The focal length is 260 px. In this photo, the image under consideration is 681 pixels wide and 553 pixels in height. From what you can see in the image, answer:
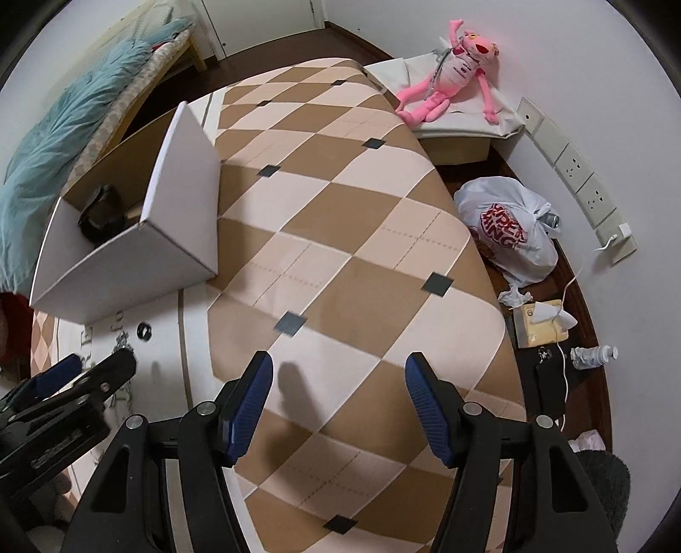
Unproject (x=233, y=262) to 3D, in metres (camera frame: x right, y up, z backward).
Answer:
(-0.067, 0.018, -0.158)

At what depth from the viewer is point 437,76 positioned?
489 mm

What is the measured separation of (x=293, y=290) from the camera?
0.147 metres

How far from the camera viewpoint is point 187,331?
147 millimetres

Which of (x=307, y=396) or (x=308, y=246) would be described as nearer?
(x=307, y=396)

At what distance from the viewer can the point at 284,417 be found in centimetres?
12.5

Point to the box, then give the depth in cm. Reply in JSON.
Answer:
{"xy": [128, 251], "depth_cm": 10.3}

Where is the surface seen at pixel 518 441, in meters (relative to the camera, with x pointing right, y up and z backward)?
(0.055, -0.047, -0.056)

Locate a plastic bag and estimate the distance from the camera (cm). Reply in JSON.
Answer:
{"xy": [507, 230], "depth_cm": 42.4}

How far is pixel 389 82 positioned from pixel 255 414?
855mm

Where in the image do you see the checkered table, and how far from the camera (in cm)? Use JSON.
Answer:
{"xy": [341, 238], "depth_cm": 15.3}

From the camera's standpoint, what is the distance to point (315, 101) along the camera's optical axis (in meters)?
0.209

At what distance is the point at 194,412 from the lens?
68 mm

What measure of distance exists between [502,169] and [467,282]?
713mm

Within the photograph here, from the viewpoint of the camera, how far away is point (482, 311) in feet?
0.422

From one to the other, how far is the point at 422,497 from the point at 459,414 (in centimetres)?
7.6

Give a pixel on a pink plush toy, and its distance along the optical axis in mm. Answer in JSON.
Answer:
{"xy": [451, 85], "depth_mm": 494}

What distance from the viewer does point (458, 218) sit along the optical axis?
0.492 ft

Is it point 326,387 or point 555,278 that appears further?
point 555,278

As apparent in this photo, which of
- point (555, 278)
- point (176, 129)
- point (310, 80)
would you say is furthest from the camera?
point (555, 278)

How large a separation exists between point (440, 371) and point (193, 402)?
0.468 ft
